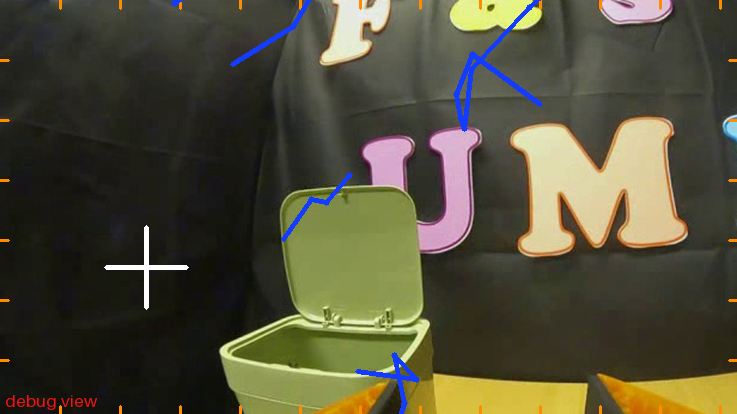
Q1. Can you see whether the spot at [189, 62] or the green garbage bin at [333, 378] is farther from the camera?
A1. The spot at [189, 62]

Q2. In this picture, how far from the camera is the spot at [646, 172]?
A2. Approximately 567 millimeters

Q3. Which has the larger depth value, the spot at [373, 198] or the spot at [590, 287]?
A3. The spot at [590, 287]

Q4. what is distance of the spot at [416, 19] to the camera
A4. Approximately 848 millimeters

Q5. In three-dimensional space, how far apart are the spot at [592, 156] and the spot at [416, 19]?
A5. Approximately 574 millimeters

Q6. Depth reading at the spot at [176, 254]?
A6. Approximately 777 millimeters

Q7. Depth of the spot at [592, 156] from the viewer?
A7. Approximately 626 millimeters

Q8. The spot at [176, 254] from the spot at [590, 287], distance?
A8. Approximately 874 millimeters

